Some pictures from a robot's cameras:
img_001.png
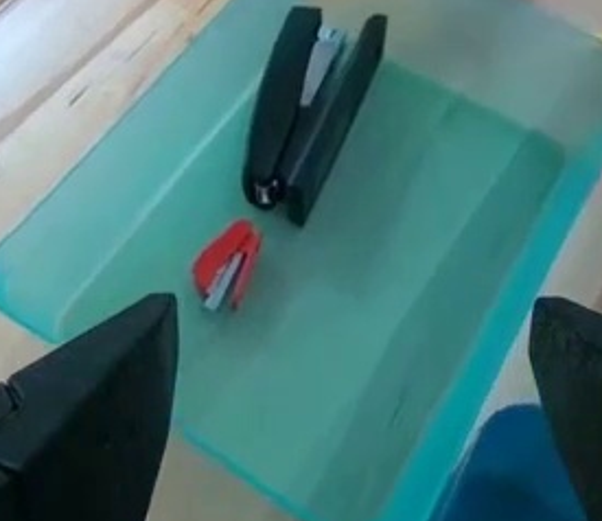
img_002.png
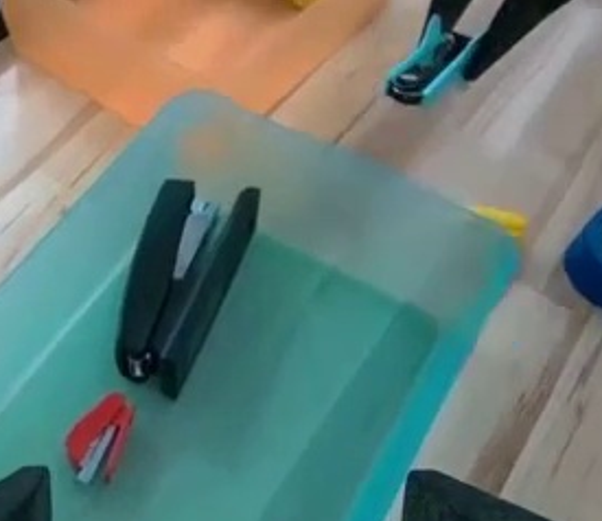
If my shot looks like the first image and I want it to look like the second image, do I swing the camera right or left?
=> Right.
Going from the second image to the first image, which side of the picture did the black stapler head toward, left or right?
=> Right.
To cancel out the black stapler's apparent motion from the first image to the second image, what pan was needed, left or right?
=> Left.
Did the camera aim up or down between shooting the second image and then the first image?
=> Down.
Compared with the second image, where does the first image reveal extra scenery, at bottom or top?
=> Bottom.
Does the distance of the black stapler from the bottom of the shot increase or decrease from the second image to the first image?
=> Increase.
